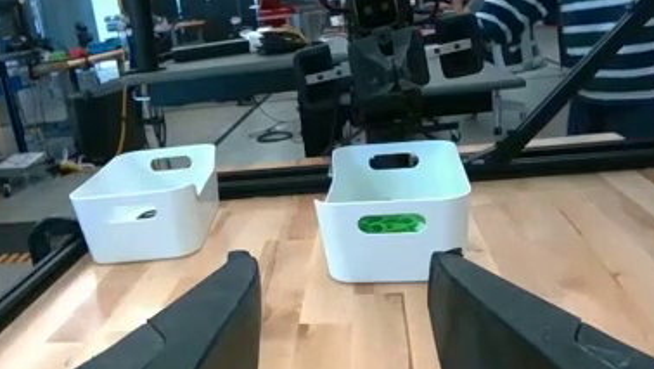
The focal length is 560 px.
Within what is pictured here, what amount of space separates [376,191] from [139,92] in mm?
678

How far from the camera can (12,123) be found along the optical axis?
12.495 ft

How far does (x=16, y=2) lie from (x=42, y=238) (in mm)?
3503

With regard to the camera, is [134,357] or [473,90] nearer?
[134,357]

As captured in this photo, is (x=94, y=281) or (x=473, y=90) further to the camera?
(x=473, y=90)

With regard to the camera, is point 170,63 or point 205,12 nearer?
point 170,63

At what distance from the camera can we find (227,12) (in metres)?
4.22

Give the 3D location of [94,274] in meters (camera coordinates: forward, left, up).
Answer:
(0.588, 0.251, -0.097)

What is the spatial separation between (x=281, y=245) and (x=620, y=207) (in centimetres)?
37.4

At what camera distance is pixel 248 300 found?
3.41 inches

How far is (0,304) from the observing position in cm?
51.0

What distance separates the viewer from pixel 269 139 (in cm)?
362.9

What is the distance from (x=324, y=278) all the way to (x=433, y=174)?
199 millimetres

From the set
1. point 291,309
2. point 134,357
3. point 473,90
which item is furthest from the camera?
point 473,90

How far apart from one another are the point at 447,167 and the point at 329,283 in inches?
7.90

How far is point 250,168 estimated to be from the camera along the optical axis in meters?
0.85

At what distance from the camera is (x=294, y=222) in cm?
67.6

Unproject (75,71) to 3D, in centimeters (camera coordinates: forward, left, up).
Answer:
(397.7, 184.5, 82.3)

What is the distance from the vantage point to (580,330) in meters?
0.07

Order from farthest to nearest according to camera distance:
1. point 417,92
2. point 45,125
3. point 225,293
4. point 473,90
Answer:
point 45,125
point 473,90
point 417,92
point 225,293

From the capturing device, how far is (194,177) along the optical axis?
0.74 metres

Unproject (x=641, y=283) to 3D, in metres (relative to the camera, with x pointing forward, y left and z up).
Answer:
(0.474, -0.257, -0.081)
